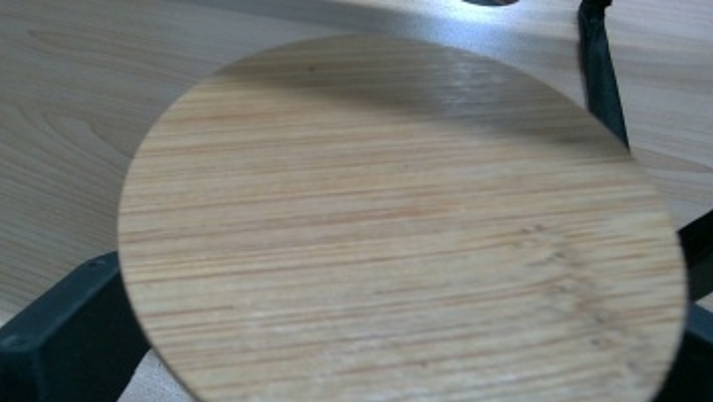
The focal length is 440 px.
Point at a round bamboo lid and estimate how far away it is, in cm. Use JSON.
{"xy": [402, 262], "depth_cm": 6.2}
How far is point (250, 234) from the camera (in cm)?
6.4
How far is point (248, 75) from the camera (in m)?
0.084
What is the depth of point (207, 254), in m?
0.062
